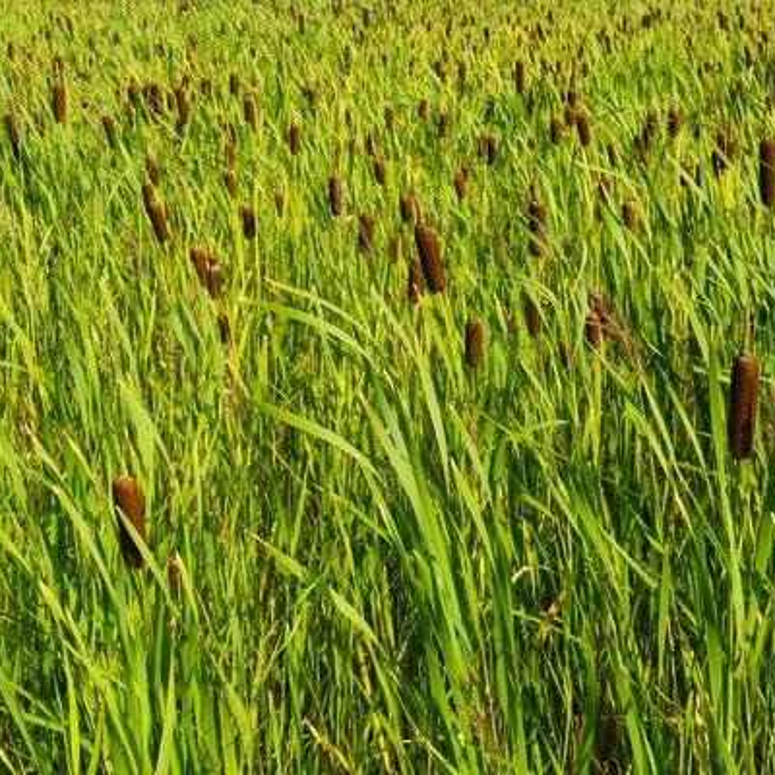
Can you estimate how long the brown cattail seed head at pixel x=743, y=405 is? about 0.15 meters
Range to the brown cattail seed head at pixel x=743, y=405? about 3.01 meters
